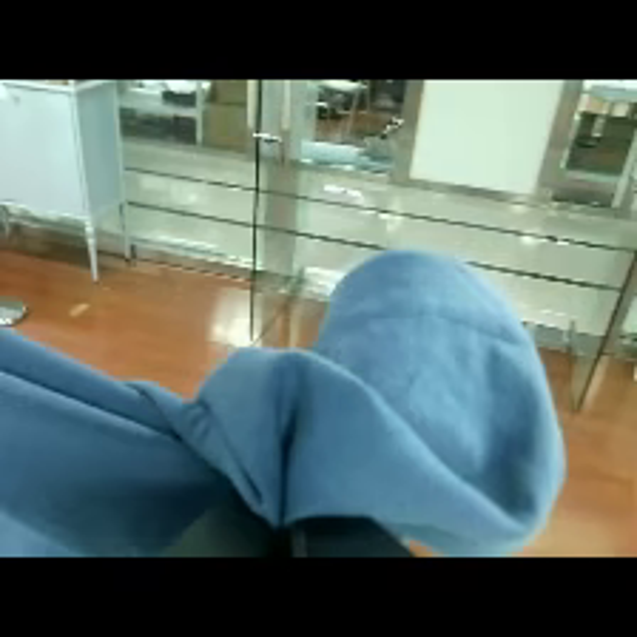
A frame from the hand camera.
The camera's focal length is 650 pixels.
**Question:** Estimate how far from the lens the spot at pixel (209, 533) is.
Options: 7.5 centimeters | 27.0 centimeters | 4.0 centimeters | 14.2 centimeters
**Answer:** 14.2 centimeters

